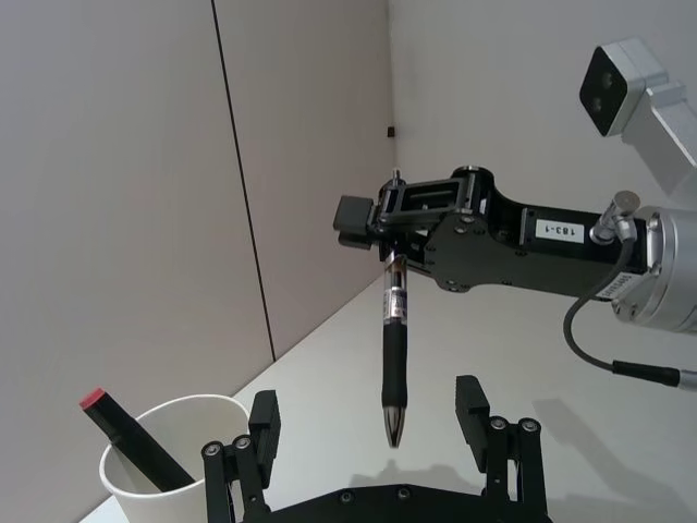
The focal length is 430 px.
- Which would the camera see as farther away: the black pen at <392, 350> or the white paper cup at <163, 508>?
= white paper cup
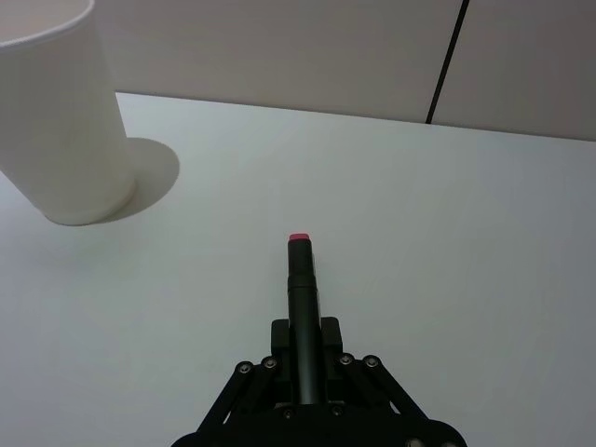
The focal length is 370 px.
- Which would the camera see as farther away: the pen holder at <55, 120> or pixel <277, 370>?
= pen holder at <55, 120>
